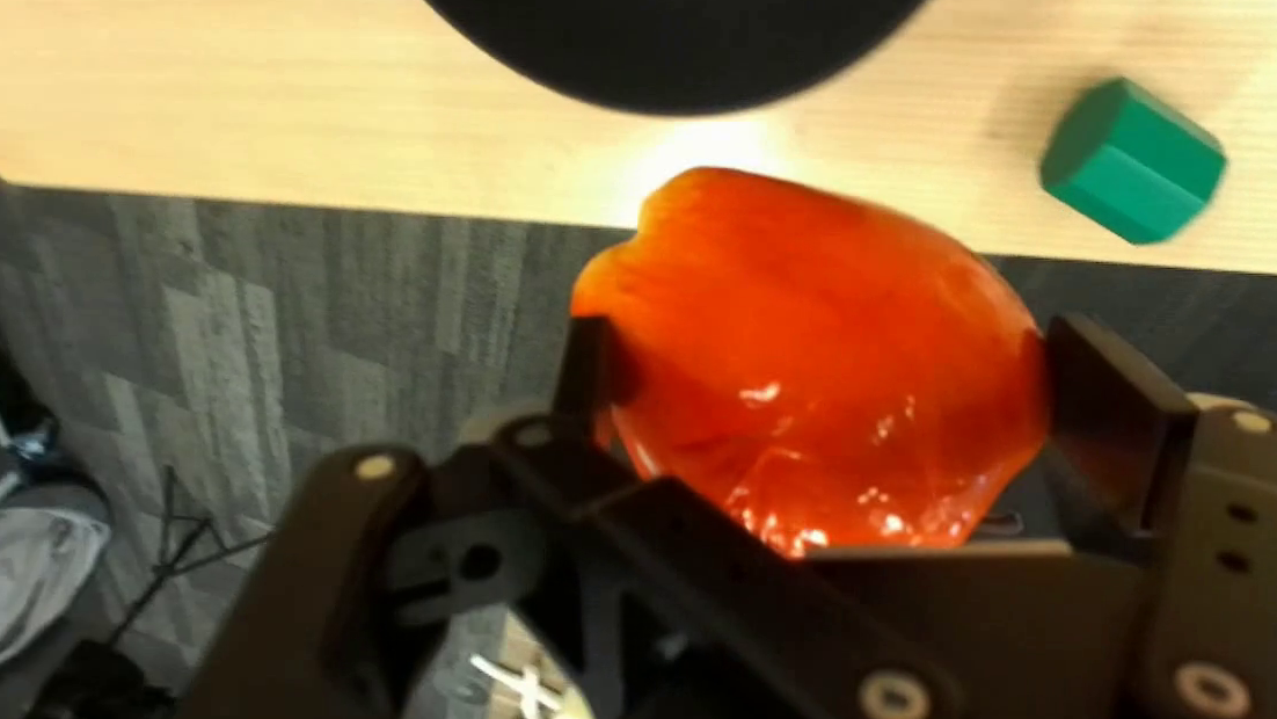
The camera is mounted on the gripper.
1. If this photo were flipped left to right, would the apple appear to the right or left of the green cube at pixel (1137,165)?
Right
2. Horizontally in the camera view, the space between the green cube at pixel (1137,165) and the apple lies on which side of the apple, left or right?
Right
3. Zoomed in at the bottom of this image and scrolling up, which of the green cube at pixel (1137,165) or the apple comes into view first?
The apple
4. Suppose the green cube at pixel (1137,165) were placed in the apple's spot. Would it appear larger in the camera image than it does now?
Yes
